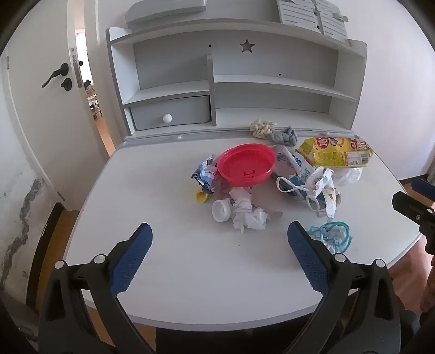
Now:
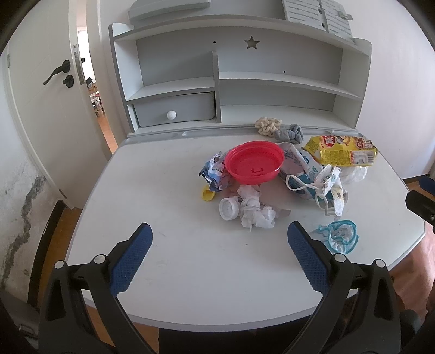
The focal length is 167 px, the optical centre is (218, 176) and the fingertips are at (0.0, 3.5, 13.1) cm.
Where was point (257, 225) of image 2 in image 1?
[248, 227]
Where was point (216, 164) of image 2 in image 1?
[209, 166]
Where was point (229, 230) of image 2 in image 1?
[223, 231]
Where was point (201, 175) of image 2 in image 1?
[194, 177]
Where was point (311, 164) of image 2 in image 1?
[304, 166]
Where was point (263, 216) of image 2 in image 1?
[255, 218]
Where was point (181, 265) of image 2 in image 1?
[176, 265]
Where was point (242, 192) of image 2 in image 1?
[234, 194]
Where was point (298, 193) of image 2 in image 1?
[291, 195]
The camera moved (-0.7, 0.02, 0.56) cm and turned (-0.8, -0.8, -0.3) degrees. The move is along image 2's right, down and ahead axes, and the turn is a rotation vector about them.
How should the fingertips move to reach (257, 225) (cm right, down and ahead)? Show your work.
Same point in image 1: (248, 227)
Lens distortion: small
With the camera's turn undone = (248, 227) rotated by (0.8, 0.8, 0.3) degrees = (250, 225)
Parallax in x = 250 - 257 = -7 px, too small to triangulate
Depth ~ 20.1 cm
Right of the camera ~ 4.8 cm
Down from the camera ~ 6.2 cm
Offset = (right, down, depth) - fingertips = (4.8, 6.2, 20.1) - (0.0, 3.5, 13.1) = (4.8, 2.7, 7.0) cm
Would the fingertips close on that exact spot? no
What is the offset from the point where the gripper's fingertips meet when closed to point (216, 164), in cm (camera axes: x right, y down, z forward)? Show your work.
Same point in image 1: (209, 166)
Lens distortion: small
With the camera's turn undone = (209, 166) rotated by (0.8, 0.8, 0.3) degrees = (211, 164)
Parallax in x = 211 - 216 = -5 px, too small to triangulate
Depth ~ 23.7 cm
Right of the camera = (x - centre x) * depth / focal length = (216 - 218) * 23.7 / 167 = -0.3 cm
Down from the camera = (y - centre y) * depth / focal length = (164 - 176) * 23.7 / 167 = -1.7 cm
Offset = (right, down, depth) - fingertips = (-0.3, -1.7, 23.7) - (0.0, 3.5, 13.1) = (-0.3, -5.2, 10.6) cm
Would the fingertips close on that exact spot? no
